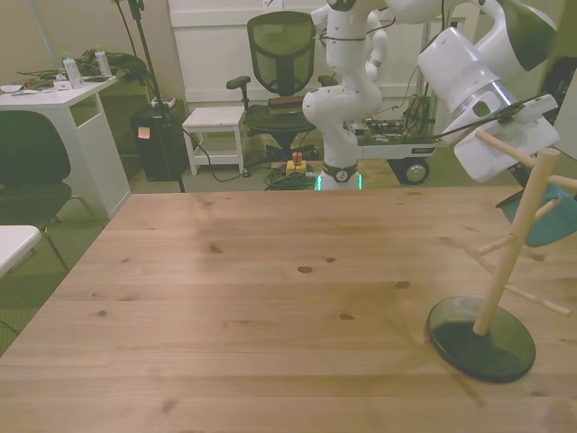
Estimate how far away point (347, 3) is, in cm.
81.7
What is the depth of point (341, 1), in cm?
81.4
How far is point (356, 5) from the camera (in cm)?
83.7
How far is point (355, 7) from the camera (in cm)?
84.5
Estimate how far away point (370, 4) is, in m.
0.842
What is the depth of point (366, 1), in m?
0.830
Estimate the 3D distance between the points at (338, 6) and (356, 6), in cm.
4.6
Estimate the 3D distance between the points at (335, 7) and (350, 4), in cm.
3.6
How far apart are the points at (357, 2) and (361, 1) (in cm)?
0.9
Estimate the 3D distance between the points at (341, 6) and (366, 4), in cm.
6.3
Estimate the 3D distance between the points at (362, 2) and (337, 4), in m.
0.060
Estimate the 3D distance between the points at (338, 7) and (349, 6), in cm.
2.5
